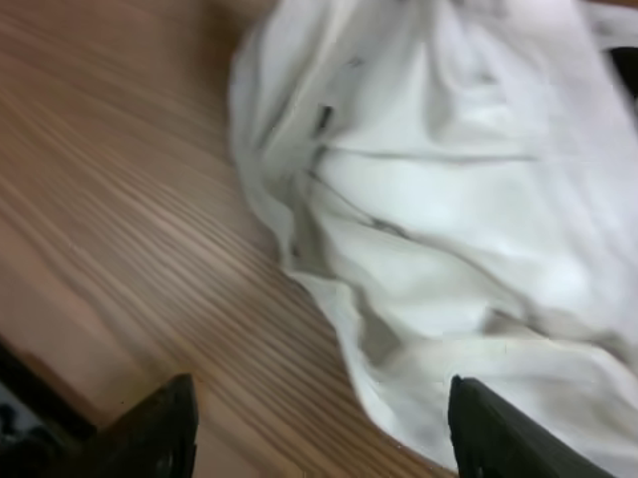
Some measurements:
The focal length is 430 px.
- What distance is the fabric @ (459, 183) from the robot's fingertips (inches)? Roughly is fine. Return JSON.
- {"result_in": 5}
